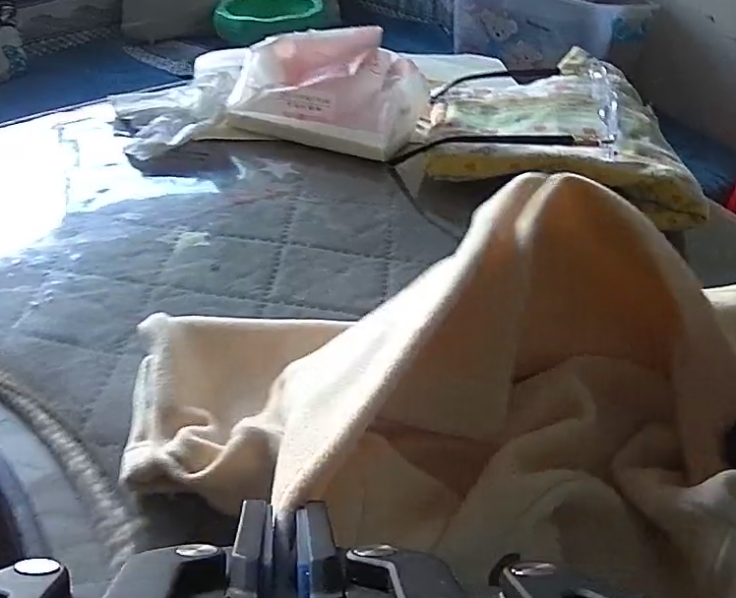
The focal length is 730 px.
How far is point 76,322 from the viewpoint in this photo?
0.315 metres

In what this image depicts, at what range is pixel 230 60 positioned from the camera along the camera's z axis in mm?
627

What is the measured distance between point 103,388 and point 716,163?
142.5 cm

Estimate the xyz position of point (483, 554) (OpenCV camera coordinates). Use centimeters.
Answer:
(3.2, 6.7, 18.4)

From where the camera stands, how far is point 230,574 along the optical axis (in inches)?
4.03

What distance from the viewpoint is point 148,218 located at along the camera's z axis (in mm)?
397

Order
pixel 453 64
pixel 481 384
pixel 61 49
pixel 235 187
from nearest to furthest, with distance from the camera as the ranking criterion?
pixel 481 384
pixel 235 187
pixel 453 64
pixel 61 49

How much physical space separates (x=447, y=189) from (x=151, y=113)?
21.8 centimetres

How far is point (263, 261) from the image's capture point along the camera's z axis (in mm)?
371

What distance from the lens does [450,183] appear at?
0.470 metres

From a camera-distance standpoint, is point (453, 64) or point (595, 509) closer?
point (595, 509)

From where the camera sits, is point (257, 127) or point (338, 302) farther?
point (257, 127)

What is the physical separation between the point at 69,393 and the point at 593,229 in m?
0.208

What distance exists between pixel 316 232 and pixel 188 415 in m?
0.175

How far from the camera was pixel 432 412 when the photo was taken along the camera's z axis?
0.638 feet

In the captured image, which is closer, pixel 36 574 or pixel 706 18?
pixel 36 574

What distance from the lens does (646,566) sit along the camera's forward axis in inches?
7.94

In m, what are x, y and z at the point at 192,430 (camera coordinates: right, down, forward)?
(-0.059, 0.045, 0.241)

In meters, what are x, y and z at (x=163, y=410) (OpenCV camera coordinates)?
(-0.070, 0.039, 0.244)

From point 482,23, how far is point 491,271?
5.069 feet

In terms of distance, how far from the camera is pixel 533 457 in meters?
0.199

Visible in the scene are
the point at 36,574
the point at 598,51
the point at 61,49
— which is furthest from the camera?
the point at 61,49

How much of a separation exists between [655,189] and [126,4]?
1.649 metres
